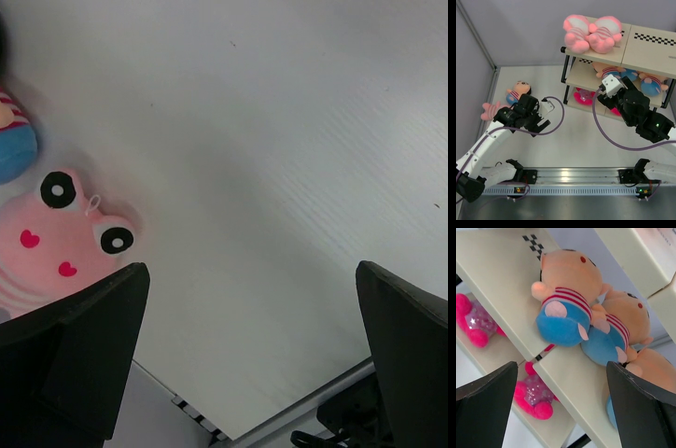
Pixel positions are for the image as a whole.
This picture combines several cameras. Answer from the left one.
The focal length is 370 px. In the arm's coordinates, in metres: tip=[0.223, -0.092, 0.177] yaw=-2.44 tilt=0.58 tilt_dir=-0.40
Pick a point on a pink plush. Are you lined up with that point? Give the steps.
Pink plush: pixel (47, 242)
Where the gripper would land: (310, 179)
Error right in the picture: about -0.204 m
Error up in the picture: about -0.048 m
Picture right, in the arm's axes = (cos(yaw), sin(yaw)) = (cos(-2.44), sin(-2.44)) = (-0.764, -0.645)
Picture up, in the arm's axes = (-sin(yaw), cos(yaw)) = (0.645, -0.764)
Move = error right * picture right + error up * picture up = -0.204 * (-0.764, -0.645) + (-0.048) * (0.645, -0.764) = (0.125, 0.168) m
New position = tip + move = (0.223, -0.092) + (0.125, 0.168) = (0.348, 0.076) m
Length of the move = sqrt(0.125^2 + 0.168^2) = 0.209 m
Lined up (within 0.02 m)? 0.209 >= 0.02, so no
